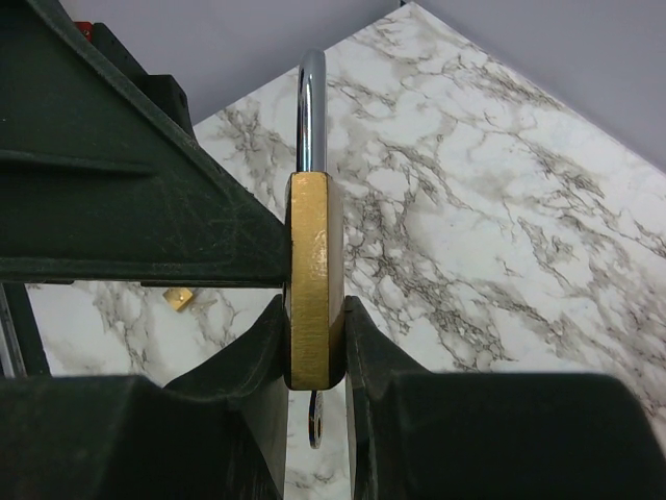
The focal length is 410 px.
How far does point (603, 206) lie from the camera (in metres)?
0.460

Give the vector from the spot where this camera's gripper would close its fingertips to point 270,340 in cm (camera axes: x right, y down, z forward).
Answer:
(-1.0, 0.2, -4.6)

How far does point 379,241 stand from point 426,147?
0.489 feet

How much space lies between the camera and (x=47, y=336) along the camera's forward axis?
48.2 cm

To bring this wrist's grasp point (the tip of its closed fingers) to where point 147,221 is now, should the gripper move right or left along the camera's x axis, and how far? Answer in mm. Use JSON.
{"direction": "left", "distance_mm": 35}

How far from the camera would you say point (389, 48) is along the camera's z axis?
623 mm

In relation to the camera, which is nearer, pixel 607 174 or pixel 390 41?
pixel 607 174

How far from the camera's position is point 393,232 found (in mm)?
481

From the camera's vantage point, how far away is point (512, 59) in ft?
1.884

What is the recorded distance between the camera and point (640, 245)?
434mm

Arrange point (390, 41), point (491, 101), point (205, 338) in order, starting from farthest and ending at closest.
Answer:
1. point (390, 41)
2. point (491, 101)
3. point (205, 338)

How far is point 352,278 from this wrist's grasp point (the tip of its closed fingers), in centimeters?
31.5

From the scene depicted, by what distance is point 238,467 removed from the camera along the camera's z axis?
70 mm

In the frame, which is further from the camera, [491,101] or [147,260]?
[491,101]

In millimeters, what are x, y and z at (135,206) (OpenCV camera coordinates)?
(-44, -10, 88)

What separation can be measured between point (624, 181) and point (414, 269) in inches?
10.57

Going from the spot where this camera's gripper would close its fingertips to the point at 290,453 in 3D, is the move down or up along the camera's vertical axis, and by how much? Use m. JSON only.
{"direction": "down", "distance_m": 0.174}

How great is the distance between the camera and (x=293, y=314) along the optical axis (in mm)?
93

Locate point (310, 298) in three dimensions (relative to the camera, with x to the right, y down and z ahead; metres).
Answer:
(-0.006, 0.011, 0.094)

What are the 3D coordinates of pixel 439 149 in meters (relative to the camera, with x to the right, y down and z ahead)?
(0.134, -0.132, 0.526)

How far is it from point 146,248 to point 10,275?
0.025 metres

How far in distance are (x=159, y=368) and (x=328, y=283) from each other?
1.371 ft

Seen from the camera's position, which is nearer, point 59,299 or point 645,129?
point 645,129

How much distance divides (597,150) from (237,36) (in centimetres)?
50.5

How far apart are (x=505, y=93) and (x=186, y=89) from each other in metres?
0.451

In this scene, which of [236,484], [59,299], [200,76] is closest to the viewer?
[236,484]

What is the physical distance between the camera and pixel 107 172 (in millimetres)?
87
